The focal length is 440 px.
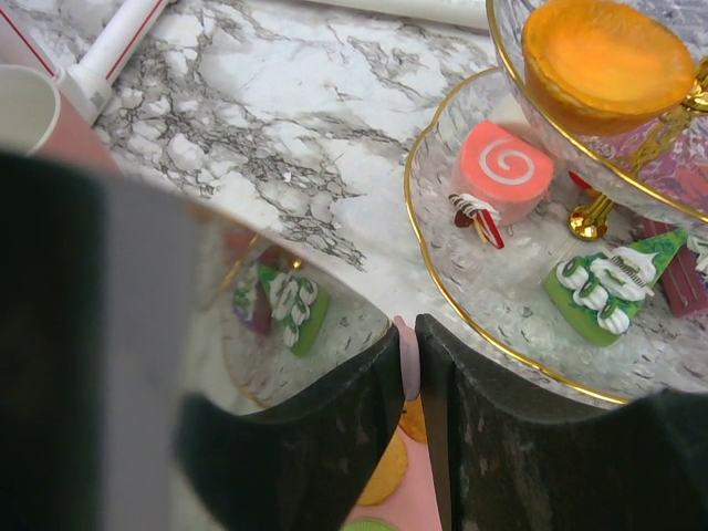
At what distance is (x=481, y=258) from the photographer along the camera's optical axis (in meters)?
0.275

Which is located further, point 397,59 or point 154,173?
point 397,59

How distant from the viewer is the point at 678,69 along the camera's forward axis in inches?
6.11

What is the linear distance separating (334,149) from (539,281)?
0.169 meters

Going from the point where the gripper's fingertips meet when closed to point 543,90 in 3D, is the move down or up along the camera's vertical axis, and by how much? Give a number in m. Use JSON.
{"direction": "up", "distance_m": 0.083}

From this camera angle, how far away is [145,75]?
363mm

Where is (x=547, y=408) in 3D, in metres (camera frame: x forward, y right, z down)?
(0.068, 0.030, 0.022)

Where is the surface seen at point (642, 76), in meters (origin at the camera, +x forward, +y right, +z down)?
(0.155, 0.103, -0.069)

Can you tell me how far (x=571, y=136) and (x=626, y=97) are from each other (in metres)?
0.036

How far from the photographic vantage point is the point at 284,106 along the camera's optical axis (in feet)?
1.119

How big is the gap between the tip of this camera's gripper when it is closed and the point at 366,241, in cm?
14.3

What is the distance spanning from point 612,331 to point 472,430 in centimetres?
17.8

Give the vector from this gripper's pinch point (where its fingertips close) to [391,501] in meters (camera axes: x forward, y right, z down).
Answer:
(0.069, 0.023, 0.099)

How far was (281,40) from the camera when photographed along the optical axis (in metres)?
0.375

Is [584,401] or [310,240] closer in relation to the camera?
[584,401]

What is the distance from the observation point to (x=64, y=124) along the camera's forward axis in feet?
0.693

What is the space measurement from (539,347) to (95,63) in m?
0.382

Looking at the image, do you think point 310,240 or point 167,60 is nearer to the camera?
point 310,240

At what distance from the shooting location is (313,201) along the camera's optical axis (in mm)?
302

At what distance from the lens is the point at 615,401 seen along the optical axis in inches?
9.07

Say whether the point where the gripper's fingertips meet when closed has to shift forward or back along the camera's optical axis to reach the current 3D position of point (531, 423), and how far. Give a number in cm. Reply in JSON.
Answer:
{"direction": "back", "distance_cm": 9.7}

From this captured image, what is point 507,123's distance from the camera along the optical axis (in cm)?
26.7

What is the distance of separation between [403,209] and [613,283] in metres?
0.135

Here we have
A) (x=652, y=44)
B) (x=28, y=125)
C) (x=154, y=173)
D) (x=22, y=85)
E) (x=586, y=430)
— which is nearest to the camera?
(x=586, y=430)

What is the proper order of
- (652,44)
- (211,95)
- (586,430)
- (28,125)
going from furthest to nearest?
(211,95) → (28,125) → (652,44) → (586,430)

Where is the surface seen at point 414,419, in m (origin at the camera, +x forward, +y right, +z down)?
(0.230, 0.030, 0.080)

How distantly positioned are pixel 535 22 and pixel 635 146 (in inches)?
2.35
